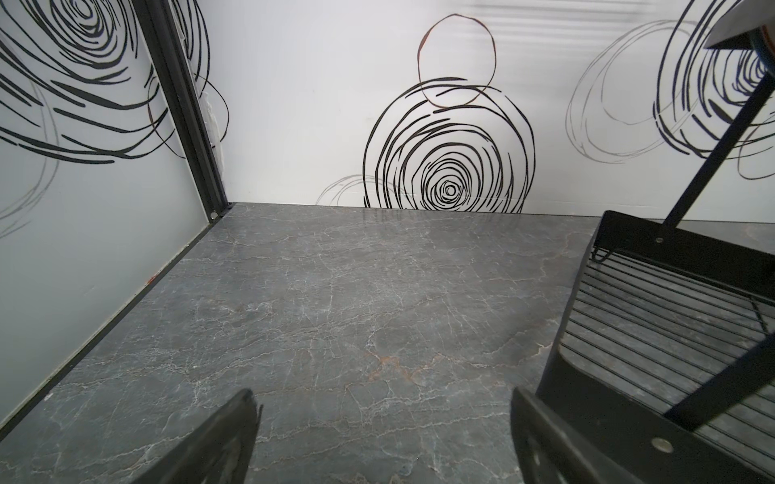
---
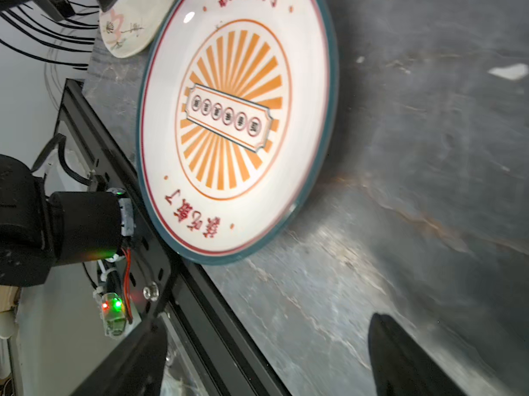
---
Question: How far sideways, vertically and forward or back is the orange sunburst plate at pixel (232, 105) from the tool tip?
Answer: 27mm to the left, 29mm up, 147mm forward

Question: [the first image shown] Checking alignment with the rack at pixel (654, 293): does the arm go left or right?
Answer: Right

